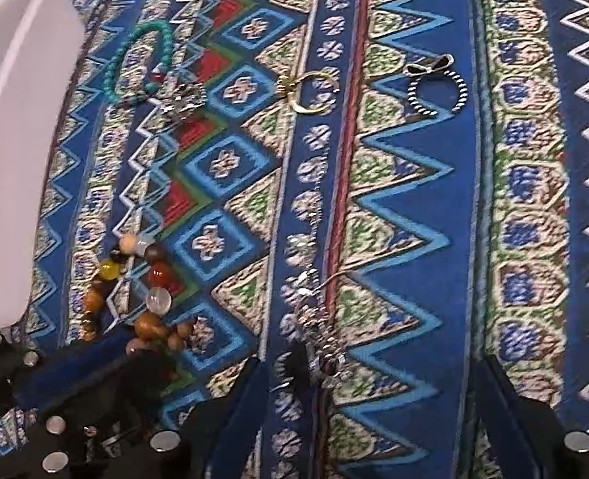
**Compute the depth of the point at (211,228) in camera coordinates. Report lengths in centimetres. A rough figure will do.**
17 centimetres

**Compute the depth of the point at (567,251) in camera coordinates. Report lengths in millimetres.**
110 millimetres

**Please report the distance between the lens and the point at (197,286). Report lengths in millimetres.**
164 millimetres

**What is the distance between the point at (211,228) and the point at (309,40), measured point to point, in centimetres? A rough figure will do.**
9 centimetres

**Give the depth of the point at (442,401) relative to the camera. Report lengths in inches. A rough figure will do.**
5 inches

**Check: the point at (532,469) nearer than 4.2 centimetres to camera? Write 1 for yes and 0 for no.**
0

